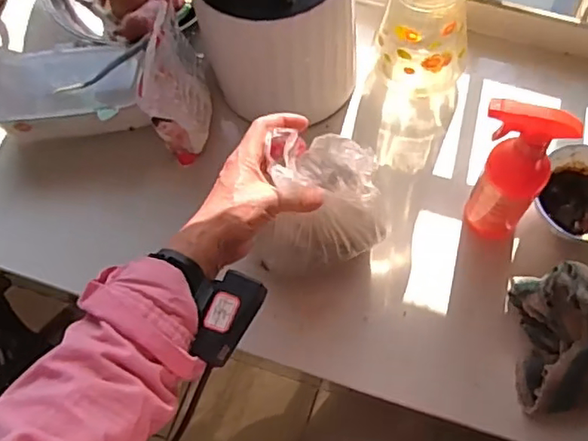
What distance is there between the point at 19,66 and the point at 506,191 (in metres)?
0.619

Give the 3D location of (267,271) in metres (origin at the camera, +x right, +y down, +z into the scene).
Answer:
(-0.030, 0.061, 0.686)

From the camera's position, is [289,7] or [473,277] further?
[473,277]

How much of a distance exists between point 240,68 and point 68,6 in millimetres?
316

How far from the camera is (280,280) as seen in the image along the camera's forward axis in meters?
0.668

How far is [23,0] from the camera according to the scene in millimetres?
908

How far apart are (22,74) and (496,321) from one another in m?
0.664

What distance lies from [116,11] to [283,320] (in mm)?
495

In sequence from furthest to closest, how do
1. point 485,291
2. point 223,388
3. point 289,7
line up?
1. point 223,388
2. point 485,291
3. point 289,7

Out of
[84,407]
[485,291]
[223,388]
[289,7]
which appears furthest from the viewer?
[223,388]

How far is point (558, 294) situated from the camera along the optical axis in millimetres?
576

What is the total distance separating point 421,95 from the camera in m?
0.778

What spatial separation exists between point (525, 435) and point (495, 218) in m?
0.248

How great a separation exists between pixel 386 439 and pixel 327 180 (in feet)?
3.650

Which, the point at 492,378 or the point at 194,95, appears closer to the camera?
the point at 492,378

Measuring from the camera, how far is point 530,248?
27.05 inches

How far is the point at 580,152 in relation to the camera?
2.263ft

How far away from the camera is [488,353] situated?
2.100 ft

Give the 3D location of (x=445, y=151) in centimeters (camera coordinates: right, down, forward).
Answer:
(20.6, -9.4, 74.4)

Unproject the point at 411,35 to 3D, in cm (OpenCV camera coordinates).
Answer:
(14.4, -22.5, 67.5)

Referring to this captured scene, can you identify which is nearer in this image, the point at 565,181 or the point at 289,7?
the point at 289,7

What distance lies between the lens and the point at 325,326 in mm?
660

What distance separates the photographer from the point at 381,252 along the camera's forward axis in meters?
0.698
